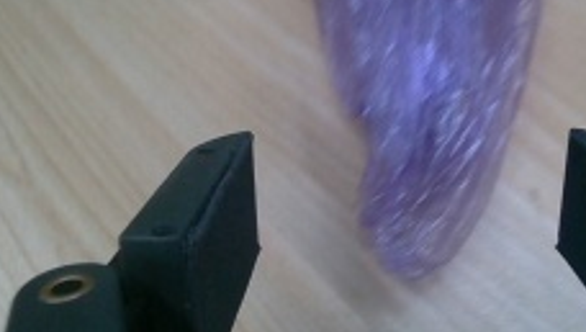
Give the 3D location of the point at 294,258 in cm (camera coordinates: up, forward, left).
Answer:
(-2.4, 15.0, -0.1)

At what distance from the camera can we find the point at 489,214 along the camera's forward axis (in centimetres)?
15.6

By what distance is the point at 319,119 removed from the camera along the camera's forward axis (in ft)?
0.567

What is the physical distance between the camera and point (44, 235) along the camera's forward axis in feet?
0.498

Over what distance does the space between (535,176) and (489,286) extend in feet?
0.129

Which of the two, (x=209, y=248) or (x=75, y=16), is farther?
(x=75, y=16)

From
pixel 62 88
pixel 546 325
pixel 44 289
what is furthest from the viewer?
pixel 62 88

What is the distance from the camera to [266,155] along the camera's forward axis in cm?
16.6

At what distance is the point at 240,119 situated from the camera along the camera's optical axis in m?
0.173

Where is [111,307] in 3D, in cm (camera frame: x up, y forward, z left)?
(-1.5, 6.5, 2.0)

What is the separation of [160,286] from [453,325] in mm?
94

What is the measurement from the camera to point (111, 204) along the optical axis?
15.6cm

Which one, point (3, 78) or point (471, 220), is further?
point (3, 78)

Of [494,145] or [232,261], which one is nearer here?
[232,261]

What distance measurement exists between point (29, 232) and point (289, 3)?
0.358 ft

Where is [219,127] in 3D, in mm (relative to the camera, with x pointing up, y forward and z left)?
(12, 171, 21)

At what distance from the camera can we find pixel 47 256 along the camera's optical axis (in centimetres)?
14.9

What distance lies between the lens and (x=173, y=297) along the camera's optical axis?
0.071m

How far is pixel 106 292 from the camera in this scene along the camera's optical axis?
0.068 metres

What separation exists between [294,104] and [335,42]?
2.5cm

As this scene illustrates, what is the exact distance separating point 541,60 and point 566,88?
0.045 feet

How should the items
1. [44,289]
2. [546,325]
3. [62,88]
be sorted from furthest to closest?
[62,88]
[546,325]
[44,289]
